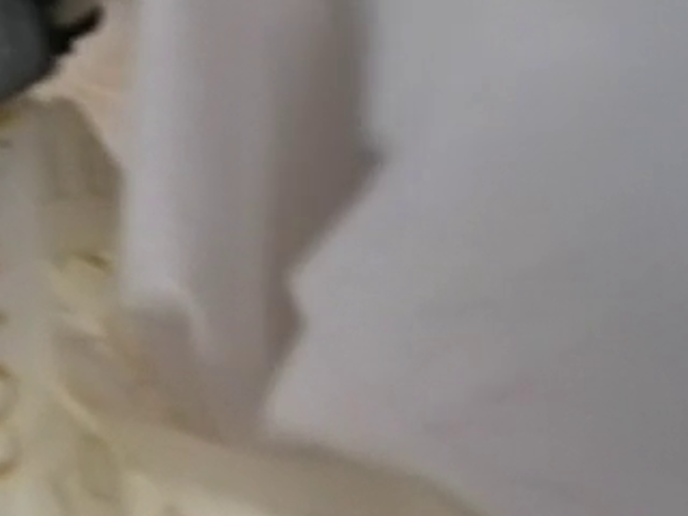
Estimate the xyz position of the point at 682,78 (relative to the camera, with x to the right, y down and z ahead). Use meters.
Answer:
(0.043, -0.022, 0.135)

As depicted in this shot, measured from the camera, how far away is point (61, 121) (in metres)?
0.161

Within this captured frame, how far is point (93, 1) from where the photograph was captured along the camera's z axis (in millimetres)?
166

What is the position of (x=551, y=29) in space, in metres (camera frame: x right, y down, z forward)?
(0.029, -0.031, 0.147)

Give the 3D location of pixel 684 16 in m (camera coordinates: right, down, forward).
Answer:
(0.043, -0.030, 0.134)

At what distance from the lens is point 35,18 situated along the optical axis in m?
0.154

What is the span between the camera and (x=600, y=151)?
0.144 meters

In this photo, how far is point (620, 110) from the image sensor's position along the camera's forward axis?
0.141 m

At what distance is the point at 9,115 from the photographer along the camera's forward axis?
0.161m

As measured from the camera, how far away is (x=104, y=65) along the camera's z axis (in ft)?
0.745

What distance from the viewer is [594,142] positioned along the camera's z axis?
5.71 inches

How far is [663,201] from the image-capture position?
141 mm
